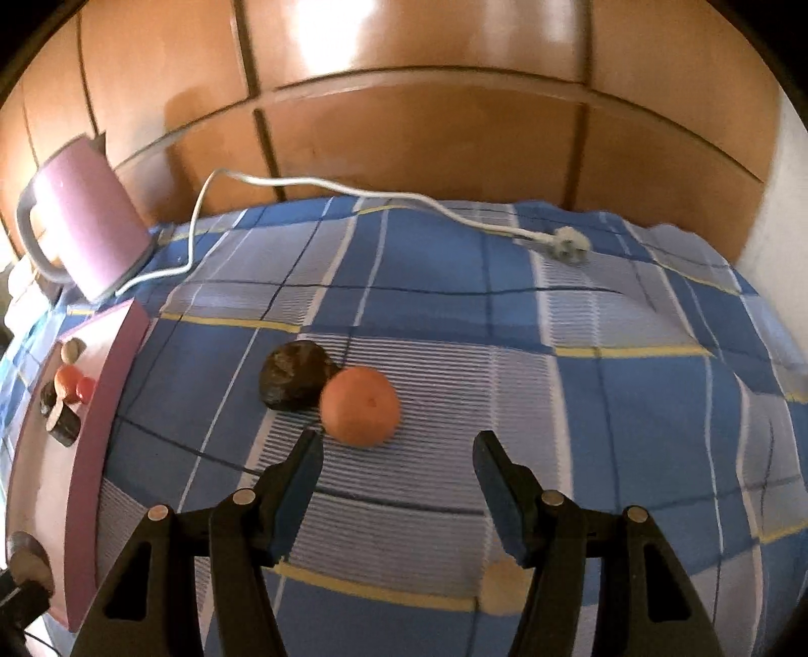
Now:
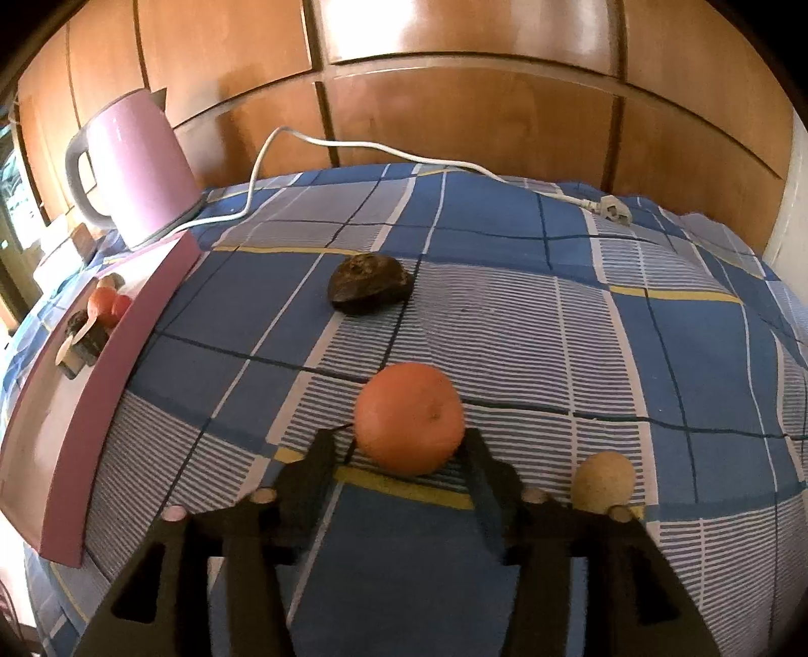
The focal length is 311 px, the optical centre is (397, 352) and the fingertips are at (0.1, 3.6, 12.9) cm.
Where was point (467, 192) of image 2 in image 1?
[408, 238]
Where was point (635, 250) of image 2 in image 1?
[587, 303]
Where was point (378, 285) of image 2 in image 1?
[302, 385]
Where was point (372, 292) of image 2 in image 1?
[297, 394]
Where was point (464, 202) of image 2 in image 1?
[404, 251]
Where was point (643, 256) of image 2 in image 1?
[597, 310]
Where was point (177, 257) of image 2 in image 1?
[128, 333]
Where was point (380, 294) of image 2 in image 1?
[305, 394]
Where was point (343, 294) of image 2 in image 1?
[272, 396]
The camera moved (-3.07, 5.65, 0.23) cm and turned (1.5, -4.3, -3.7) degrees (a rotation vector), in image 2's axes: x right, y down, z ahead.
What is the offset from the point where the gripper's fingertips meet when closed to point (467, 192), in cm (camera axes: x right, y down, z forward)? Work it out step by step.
Match in image 1: (408, 238)
Lens distortion: too large to triangulate
Estimated depth ≈ 26.2 cm
Right of the camera ≈ 6.7 cm
Down from the camera ≈ -15.2 cm
From the fingertips = (right, down, depth) − fingertips = (6.7, -15.2, 26.2) − (0.1, 3.6, 12.9) = (6.6, -18.8, 13.3) cm
Between the fingers? no
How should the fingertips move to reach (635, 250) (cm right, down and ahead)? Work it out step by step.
Match in image 1: (587, 303)
Lens distortion: too large to triangulate
Estimated depth ≈ 17.6 cm
Right of the camera ≈ 18.1 cm
Down from the camera ≈ -7.8 cm
From the fingertips = (right, down, depth) − fingertips = (18.1, -7.8, 17.6) − (0.1, 3.6, 12.9) = (18.0, -11.4, 4.7) cm
Between the fingers? no
